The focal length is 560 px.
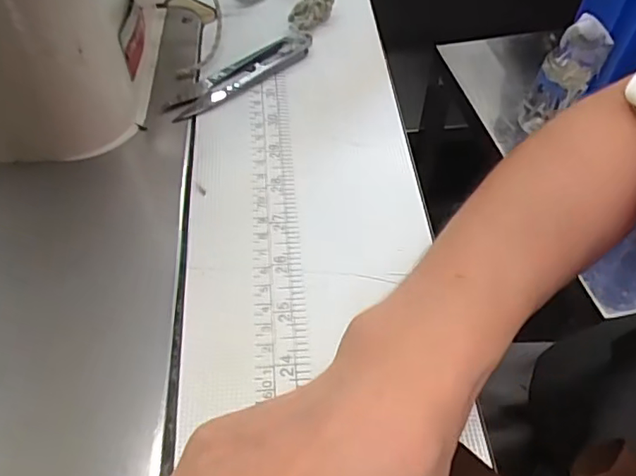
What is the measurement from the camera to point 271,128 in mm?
320

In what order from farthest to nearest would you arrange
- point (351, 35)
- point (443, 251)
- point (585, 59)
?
point (585, 59)
point (351, 35)
point (443, 251)

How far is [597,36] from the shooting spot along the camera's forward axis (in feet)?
1.965

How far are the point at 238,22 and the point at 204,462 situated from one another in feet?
1.011

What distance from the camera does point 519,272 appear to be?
20.9cm

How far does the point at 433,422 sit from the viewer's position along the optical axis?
167 millimetres

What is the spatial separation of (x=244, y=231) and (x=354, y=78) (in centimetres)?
14.4

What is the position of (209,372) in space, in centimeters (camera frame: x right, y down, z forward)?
(-4.5, 5.6, 23.0)

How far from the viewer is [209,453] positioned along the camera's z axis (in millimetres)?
167

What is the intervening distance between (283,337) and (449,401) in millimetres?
89

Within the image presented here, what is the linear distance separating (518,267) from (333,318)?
0.082 meters

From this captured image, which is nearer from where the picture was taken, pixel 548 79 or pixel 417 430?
pixel 417 430

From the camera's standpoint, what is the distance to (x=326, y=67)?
14.19 inches

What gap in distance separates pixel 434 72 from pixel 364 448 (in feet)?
3.285

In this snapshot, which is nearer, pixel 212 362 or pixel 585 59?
pixel 212 362

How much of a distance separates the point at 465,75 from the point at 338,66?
1.442 feet

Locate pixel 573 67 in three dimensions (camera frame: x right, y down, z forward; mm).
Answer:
(301, -200, 658)

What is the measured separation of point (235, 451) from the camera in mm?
165

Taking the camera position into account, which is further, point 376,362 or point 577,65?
point 577,65

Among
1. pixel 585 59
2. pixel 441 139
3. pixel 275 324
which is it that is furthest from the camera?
pixel 441 139

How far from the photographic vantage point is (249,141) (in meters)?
0.313

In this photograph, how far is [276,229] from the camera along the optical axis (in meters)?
0.276

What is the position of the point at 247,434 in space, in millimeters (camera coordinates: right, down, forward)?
(-22, 60, 170)
